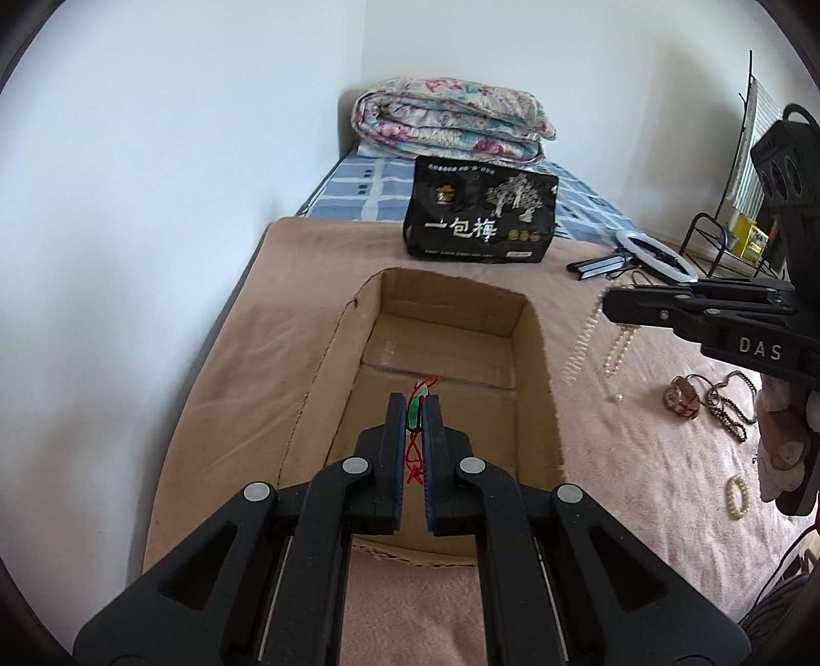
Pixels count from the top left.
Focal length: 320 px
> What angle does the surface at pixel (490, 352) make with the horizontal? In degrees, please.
2°.
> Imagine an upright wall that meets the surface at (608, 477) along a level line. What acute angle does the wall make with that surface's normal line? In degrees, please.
0°.
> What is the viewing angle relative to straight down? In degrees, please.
46°.
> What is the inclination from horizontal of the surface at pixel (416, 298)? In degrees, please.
78°.
